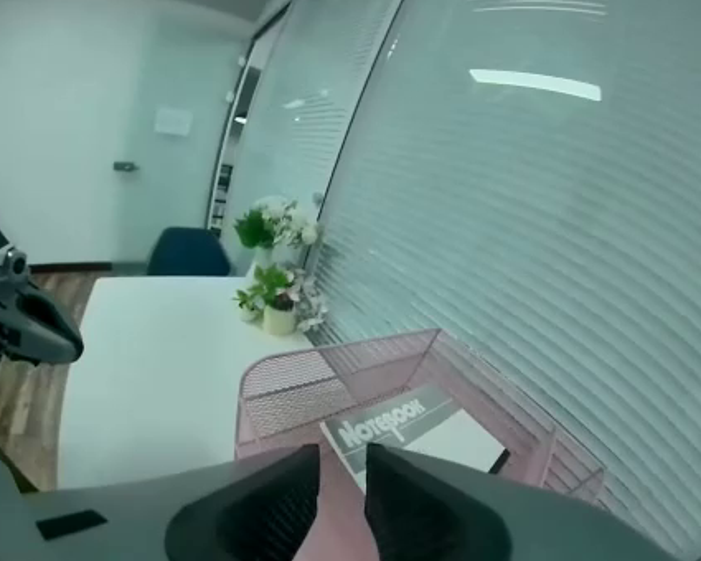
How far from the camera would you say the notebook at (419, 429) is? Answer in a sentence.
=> In camera coordinates, the notebook at (419, 429) has a depth of 23 centimeters.
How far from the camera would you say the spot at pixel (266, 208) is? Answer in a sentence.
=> In camera coordinates, the spot at pixel (266, 208) has a depth of 64 centimeters.
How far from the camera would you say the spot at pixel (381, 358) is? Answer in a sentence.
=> In camera coordinates, the spot at pixel (381, 358) has a depth of 31 centimeters.
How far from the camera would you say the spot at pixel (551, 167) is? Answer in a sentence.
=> In camera coordinates, the spot at pixel (551, 167) has a depth of 31 centimeters.
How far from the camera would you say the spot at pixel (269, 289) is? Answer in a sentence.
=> In camera coordinates, the spot at pixel (269, 289) has a depth of 65 centimeters.
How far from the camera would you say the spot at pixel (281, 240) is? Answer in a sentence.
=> In camera coordinates, the spot at pixel (281, 240) has a depth of 63 centimeters.
